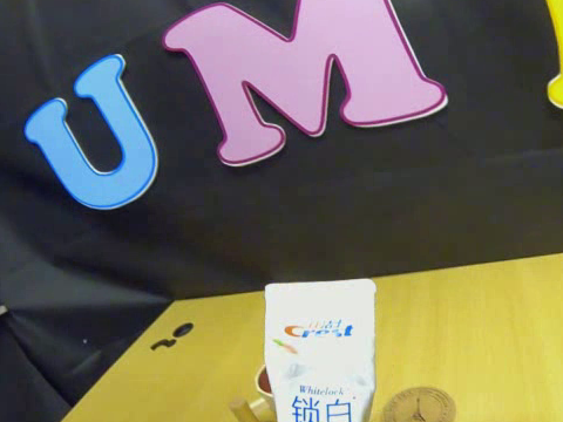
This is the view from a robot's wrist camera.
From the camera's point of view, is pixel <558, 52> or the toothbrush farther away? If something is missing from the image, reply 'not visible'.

not visible

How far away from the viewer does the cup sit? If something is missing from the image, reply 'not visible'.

Approx. 394 millimeters.

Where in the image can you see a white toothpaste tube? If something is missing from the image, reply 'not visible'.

<318, 400>

